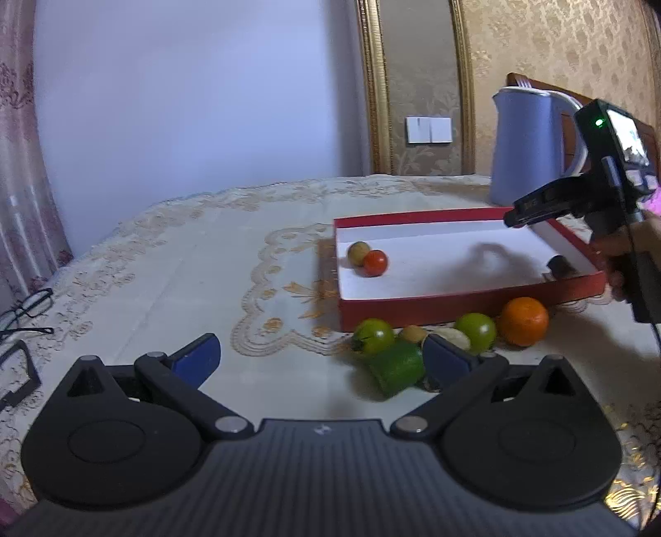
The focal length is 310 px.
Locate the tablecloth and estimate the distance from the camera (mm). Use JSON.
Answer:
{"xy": [186, 256], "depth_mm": 425}

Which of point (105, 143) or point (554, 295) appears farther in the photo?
point (105, 143)

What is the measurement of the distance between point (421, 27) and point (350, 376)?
106.4cm

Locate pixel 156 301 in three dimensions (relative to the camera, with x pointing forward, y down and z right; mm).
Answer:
(324, 47, -195)

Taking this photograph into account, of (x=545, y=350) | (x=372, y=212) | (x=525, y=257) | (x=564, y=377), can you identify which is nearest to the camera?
(x=564, y=377)

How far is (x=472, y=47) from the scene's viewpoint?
2.758 ft

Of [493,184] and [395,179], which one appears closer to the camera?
[493,184]

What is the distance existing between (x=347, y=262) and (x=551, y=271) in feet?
0.770

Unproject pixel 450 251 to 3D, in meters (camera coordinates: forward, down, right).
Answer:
(0.361, -0.012, 0.160)

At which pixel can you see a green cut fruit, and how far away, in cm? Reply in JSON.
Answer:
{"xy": [396, 367], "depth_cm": 18.2}

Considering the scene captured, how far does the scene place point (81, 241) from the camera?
3.118 feet

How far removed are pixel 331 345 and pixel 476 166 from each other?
3.503 ft

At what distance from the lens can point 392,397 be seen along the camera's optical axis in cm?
19.1

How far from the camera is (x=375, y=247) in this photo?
388mm

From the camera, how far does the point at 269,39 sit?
79.8 centimetres

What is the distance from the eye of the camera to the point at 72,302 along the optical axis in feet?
1.085

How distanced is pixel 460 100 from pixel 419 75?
0.587 feet

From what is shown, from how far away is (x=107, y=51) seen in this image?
0.683 m

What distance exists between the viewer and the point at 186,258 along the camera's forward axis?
42.1cm
